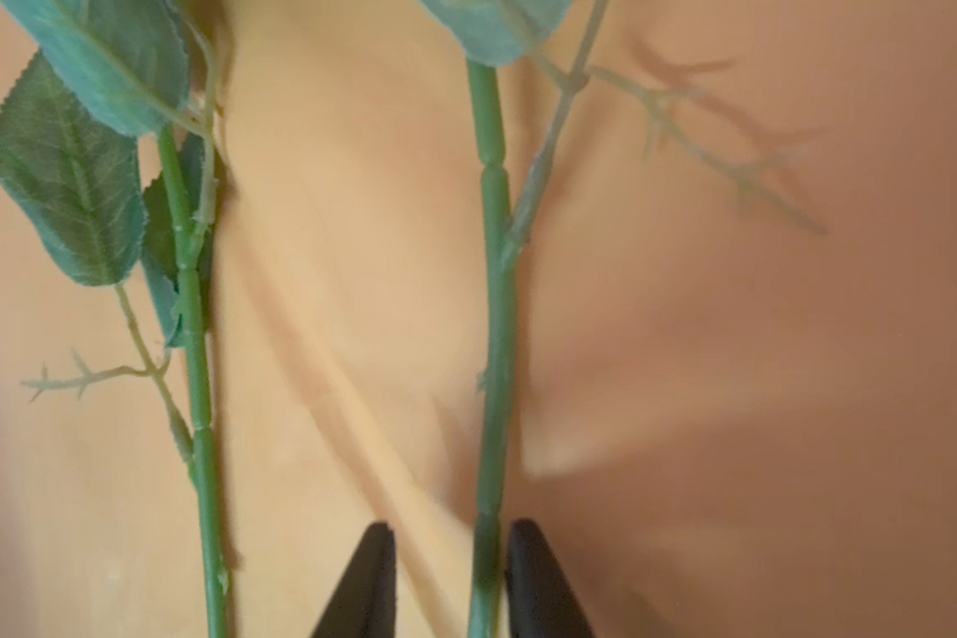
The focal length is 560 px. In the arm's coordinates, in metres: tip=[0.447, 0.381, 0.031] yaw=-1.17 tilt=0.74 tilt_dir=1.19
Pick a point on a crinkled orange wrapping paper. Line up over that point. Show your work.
Crinkled orange wrapping paper: at (887, 467)
Where the gripper would land: (469, 536)
Error right in the picture ≈ 0.060 m
Error up in the picture ≈ 0.022 m
Picture right, in the arm's axes = (cos(yaw), sin(yaw)) = (cos(-1.17), sin(-1.17)) = (0.390, -0.921)
Picture up, in the arm's axes = (-sin(yaw), cos(yaw)) = (0.921, 0.390)
Move = error right × picture right + error up × picture up = 0.060 × (0.390, -0.921) + 0.022 × (0.921, 0.390) = (0.044, -0.047) m
Goal = tip + move = (0.447, 0.381) + (0.044, -0.047) = (0.491, 0.334) m
Length of the move = √(0.044² + (-0.047)²) = 0.064 m
Lined up already (within 0.02 m)? 0.064 ≥ 0.02, so no
